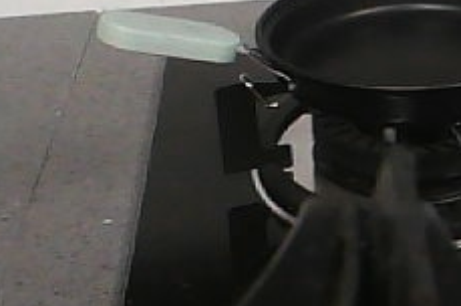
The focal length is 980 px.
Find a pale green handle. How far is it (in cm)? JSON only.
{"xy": [137, 31], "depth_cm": 43.3}
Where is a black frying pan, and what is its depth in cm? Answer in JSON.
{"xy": [397, 45], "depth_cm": 55.0}
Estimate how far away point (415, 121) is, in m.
0.45
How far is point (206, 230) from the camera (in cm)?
49.3
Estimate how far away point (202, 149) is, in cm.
56.6
